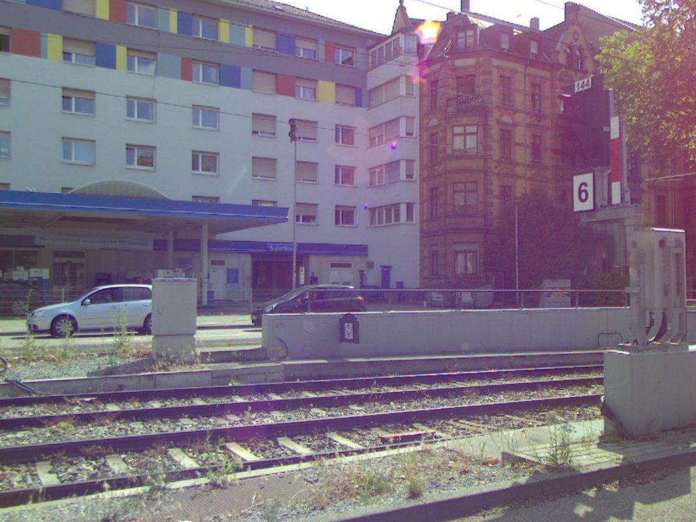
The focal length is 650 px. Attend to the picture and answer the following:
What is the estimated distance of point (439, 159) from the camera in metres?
43.1

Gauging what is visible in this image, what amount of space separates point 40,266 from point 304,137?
68.9ft

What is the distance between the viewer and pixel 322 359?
12416 millimetres

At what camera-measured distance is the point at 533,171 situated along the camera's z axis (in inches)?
1752

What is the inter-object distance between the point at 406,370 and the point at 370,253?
3485 cm

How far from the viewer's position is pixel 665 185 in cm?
5230

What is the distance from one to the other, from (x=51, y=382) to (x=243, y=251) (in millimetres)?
33615

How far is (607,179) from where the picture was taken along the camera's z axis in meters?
6.29

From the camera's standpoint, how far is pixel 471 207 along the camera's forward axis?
4140 centimetres

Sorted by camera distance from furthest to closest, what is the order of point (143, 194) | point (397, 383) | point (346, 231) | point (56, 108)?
1. point (346, 231)
2. point (56, 108)
3. point (143, 194)
4. point (397, 383)

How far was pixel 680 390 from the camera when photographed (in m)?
6.27

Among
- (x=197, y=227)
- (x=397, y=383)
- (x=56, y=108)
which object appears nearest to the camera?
(x=397, y=383)

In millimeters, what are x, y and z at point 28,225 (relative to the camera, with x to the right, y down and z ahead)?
(-17934, -1907, 36442)

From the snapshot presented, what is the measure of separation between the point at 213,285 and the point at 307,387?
3212 cm

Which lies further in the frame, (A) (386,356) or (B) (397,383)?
(A) (386,356)

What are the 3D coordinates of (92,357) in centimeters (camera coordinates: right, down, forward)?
(-415, 151, 1054)

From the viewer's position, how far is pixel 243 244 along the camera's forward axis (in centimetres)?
4310

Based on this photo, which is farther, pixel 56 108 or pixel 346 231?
pixel 346 231

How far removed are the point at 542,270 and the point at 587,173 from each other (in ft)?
101

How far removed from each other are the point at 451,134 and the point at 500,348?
2890 cm

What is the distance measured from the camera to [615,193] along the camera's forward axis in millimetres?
6296

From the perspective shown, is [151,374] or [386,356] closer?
[151,374]

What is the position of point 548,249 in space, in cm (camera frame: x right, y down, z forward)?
(1122, -62, 3694)
